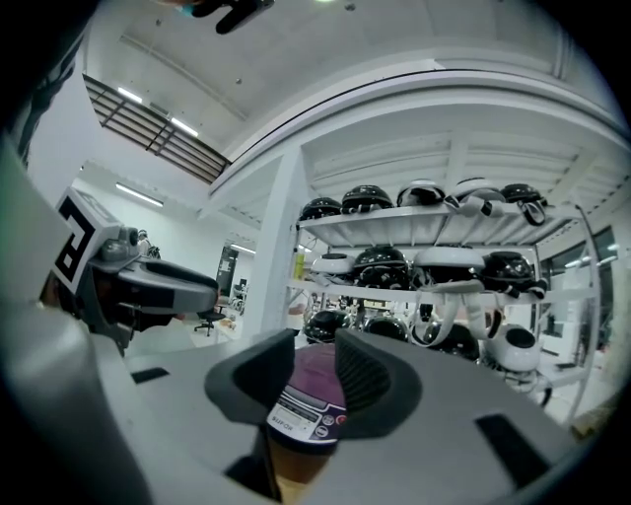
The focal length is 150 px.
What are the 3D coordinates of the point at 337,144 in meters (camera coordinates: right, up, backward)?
(0.190, 0.958, -1.119)

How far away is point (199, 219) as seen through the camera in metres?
3.249

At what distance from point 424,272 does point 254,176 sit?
77.28 inches

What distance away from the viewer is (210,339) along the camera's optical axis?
7.563 feet

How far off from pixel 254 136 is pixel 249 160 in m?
2.699

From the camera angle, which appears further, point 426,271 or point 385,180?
point 385,180

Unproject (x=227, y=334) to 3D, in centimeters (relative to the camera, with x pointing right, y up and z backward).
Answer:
(-94.6, -86.2, -134.1)

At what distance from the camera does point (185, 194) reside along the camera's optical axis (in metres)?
2.398

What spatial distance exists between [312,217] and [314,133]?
33.57 inches

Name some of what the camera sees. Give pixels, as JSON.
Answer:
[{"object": "rice cooker", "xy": [308, 396]}]

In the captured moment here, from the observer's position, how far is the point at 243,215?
3214 mm

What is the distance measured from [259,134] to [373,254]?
4.487 m

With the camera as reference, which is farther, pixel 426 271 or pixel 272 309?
pixel 272 309

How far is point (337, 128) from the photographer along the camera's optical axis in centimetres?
97.5

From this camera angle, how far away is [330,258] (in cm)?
90.2

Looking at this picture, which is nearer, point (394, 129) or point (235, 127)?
point (394, 129)

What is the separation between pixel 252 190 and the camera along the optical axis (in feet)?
6.549

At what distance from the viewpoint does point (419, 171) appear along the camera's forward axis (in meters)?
1.429
